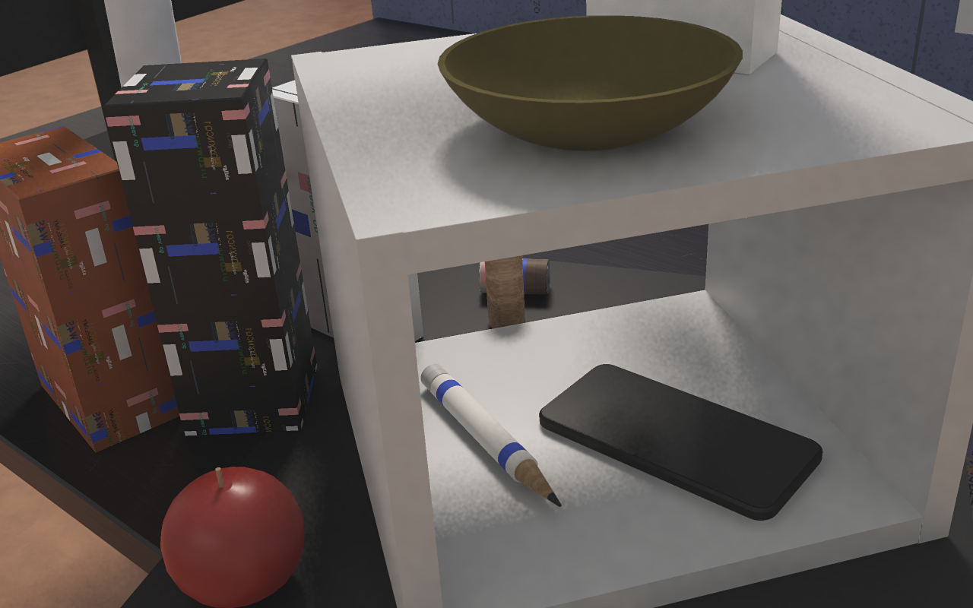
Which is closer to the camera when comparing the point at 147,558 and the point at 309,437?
the point at 147,558

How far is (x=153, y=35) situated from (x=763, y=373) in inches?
17.64

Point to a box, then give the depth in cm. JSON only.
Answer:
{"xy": [81, 286], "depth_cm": 57.8}

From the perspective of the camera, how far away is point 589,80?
0.478 m

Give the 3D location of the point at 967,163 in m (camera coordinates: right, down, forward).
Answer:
(0.193, -0.056, 0.412)

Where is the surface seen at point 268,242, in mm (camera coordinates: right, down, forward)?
(-120, -34, 567)

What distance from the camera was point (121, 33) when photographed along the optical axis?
2.206 feet

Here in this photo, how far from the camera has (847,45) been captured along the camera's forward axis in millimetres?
528

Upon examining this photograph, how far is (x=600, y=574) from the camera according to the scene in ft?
1.595

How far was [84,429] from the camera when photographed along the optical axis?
2.043ft

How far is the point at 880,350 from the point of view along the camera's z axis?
1.702ft

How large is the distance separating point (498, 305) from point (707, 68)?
297 millimetres

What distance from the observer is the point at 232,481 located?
1.605ft

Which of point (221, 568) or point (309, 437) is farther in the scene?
point (309, 437)

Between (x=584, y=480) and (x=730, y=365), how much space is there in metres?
0.143

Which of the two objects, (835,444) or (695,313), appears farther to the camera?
(695,313)

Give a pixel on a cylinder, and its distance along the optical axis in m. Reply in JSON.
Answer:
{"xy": [505, 292], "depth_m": 0.702}

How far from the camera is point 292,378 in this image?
0.610 metres

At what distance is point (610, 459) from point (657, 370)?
94 mm
